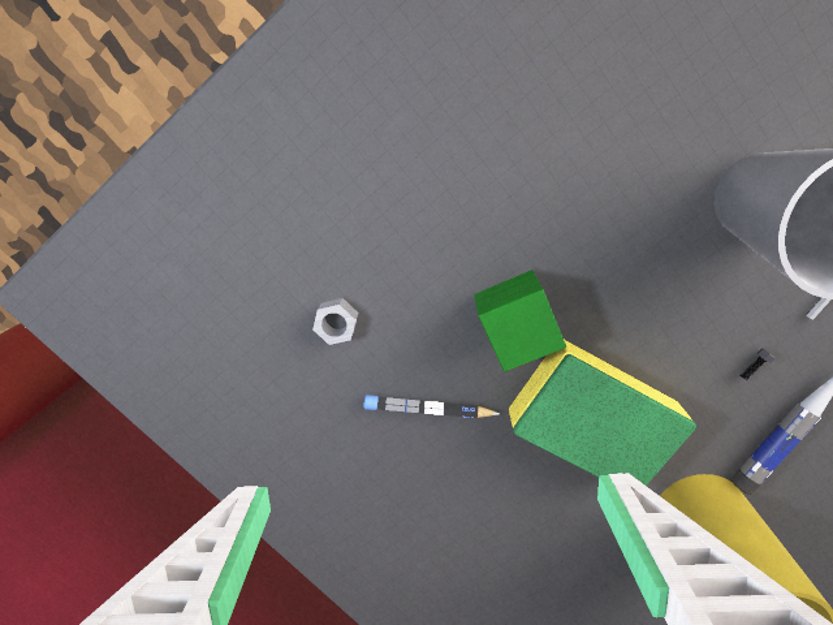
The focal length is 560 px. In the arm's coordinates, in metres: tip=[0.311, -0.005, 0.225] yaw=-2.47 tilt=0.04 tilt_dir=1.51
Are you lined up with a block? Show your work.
Block: pixel (518, 320)
Where the gripper would land: (434, 227)
Offset right in the image ≈ 0.048 m
Offset up in the image ≈ -0.049 m
Image right, in the arm's axes = (cos(yaw), sin(yaw)) = (cos(-2.47), sin(-2.47)) = (-0.783, -0.622)
Image up, in the arm's axes = (-sin(yaw), cos(yaw)) = (0.622, -0.783)
Move = offset right × image right + offset up × image up = 0.048 × (-0.783, -0.622) + (-0.049) × (0.622, -0.783) = (-0.068, 0.009) m
New position = tip + move = (0.311, -0.005) + (-0.068, 0.009) = (0.243, 0.004) m
Distance to move = √((-0.068)² + 0.009²) = 0.069 m
Lined up (within 0.02 m)? 0.069 ≥ 0.02, so no
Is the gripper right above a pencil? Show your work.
Pencil: pixel (426, 406)
Where the gripper would land: (434, 227)
Offset right in the image ≈ -0.009 m
Offset up in the image ≈ -0.124 m
Image right, in the arm's axes = (cos(yaw), sin(yaw)) = (cos(-2.47), sin(-2.47)) = (-0.783, -0.622)
Image up, in the arm's axes = (-sin(yaw), cos(yaw)) = (0.622, -0.783)
Move = offset right × image right + offset up × image up = -0.009 × (-0.783, -0.622) + (-0.124) × (0.622, -0.783) = (-0.070, 0.103) m
New position = tip + move = (0.311, -0.005) + (-0.070, 0.103) = (0.241, 0.098) m
Distance to move = √((-0.070)² + 0.103²) = 0.125 m
Lined up (within 0.02 m)? 0.125 ≥ 0.02, so no
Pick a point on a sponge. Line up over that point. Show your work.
Sponge: pixel (599, 417)
Where the gripper would land: (434, 227)
Offset right in the image ≈ 0.103 m
Offset up in the image ≈ -0.121 m
Image right, in the arm's axes = (cos(yaw), sin(yaw)) = (cos(-2.47), sin(-2.47)) = (-0.783, -0.622)
Image up, in the arm's axes = (-sin(yaw), cos(yaw)) = (0.622, -0.783)
Move = offset right × image right + offset up × image up = 0.103 × (-0.783, -0.622) + (-0.121) × (0.622, -0.783) = (-0.156, 0.031) m
New position = tip + move = (0.311, -0.005) + (-0.156, 0.031) = (0.155, 0.026) m
Distance to move = √((-0.156)² + 0.031²) = 0.159 m
Lined up before moving (within 0.02 m)? 0.159 ≥ 0.02, so no
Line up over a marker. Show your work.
Marker: pixel (782, 439)
Where the gripper would land: (434, 227)
Offset right in the image ≈ 0.236 m
Offset up in the image ≈ -0.152 m
Image right, in the arm's axes = (cos(yaw), sin(yaw)) = (cos(-2.47), sin(-2.47)) = (-0.783, -0.622)
Image up, in the arm's axes = (-sin(yaw), cos(yaw)) = (0.622, -0.783)
Move = offset right × image right + offset up × image up = 0.236 × (-0.783, -0.622) + (-0.152) × (0.622, -0.783) = (-0.279, -0.028) m
New position = tip + move = (0.311, -0.005) + (-0.279, -0.028) = (0.032, -0.033) m
Distance to move = √((-0.279)² + (-0.028)²) = 0.280 m
Lined up before moving (within 0.02 m)? 0.280 ≥ 0.02, so no
